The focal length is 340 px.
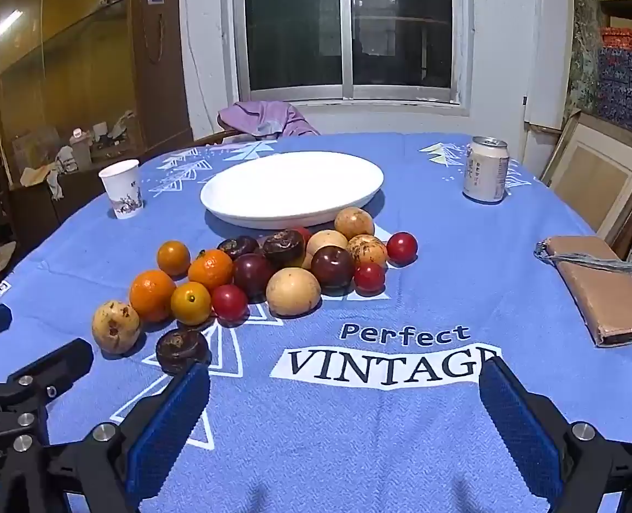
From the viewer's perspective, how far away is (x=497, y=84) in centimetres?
126.6

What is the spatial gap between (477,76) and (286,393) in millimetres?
1602

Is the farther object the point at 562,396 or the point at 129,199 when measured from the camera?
the point at 129,199

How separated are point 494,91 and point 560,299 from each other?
1.45 m

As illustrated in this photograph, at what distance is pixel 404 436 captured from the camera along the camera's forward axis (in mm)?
177

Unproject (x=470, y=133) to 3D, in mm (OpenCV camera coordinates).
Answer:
(733, -604, 1426)

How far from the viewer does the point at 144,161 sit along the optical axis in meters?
1.22

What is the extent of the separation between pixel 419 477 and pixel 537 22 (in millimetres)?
1757

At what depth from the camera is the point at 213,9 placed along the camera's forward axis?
1249mm

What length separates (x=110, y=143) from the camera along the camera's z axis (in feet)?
4.44

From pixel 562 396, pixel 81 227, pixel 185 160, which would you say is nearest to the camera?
pixel 562 396

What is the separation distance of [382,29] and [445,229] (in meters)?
1.44

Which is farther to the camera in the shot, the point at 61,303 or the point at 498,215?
the point at 498,215

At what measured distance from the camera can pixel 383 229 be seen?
1.308 ft

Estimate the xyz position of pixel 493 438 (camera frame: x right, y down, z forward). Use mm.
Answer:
(106, 111, 163)

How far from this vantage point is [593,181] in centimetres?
98.0

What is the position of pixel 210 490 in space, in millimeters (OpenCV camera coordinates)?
(-65, 134, 154)

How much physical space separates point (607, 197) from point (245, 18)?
5.997 feet

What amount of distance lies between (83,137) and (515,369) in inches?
64.95

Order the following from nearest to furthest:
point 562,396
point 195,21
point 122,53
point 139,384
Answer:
1. point 562,396
2. point 139,384
3. point 122,53
4. point 195,21

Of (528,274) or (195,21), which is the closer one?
(528,274)

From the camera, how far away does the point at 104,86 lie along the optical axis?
3.803ft

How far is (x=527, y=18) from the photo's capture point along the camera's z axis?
1035 millimetres
